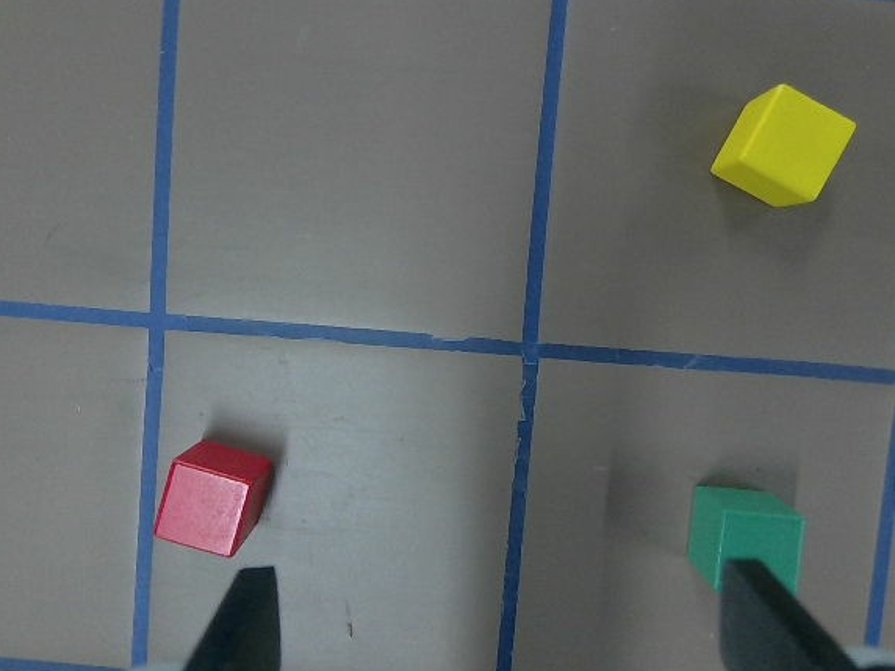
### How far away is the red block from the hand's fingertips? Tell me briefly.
Looks like 30.0 cm.

